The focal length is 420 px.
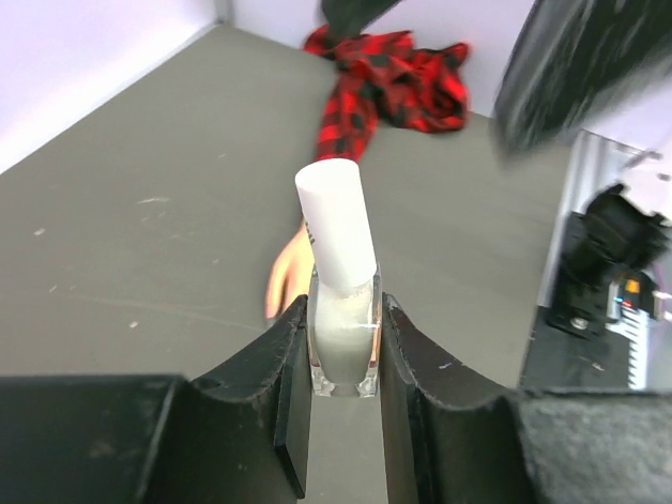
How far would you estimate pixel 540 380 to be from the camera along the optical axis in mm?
450

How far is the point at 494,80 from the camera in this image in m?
0.715

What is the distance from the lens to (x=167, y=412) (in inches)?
1.49

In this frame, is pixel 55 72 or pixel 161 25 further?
pixel 161 25

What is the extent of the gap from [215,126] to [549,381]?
1.894 ft

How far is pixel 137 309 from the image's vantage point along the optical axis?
467mm

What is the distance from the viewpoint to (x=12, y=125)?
584mm

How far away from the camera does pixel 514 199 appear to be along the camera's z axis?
0.610 meters

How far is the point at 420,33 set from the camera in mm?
729

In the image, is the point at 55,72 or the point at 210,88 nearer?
the point at 55,72

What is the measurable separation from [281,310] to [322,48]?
562 mm

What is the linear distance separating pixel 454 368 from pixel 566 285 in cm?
51.0

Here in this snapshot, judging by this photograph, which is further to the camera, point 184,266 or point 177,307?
point 184,266

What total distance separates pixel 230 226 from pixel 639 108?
668 mm

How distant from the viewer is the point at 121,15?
2.190ft

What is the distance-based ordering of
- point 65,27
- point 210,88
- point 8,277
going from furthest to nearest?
point 210,88, point 65,27, point 8,277

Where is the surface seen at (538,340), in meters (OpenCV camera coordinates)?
(0.236, 0.103, 0.480)

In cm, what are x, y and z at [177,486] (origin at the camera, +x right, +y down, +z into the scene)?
(-1.6, 2.3, 4.1)

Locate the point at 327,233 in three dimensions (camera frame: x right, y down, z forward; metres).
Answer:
(-0.002, -0.004, 0.101)

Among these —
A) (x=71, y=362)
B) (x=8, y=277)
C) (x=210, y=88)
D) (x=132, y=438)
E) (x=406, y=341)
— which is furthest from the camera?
(x=210, y=88)

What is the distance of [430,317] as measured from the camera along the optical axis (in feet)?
1.603

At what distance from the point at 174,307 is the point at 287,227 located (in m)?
0.169

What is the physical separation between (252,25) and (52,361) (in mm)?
742
